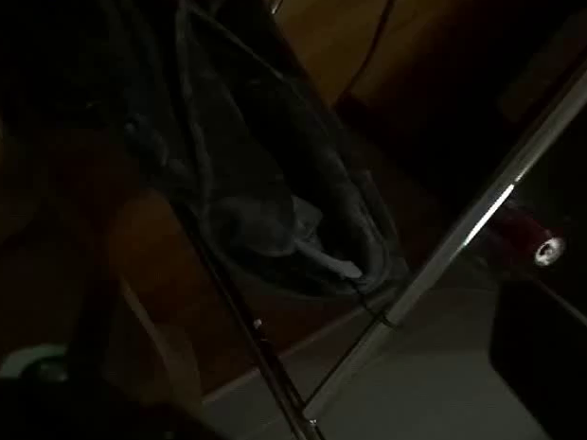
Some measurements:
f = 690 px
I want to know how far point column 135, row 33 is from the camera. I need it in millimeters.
I'd estimate 845 millimeters.

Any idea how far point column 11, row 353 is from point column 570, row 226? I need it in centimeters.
Looks like 100.9 centimeters.

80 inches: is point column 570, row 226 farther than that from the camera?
nope

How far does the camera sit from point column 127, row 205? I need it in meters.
Roughly 1.441 meters.

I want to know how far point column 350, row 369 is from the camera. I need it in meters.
The camera is 0.685 meters from point column 350, row 369.

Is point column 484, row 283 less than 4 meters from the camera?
yep

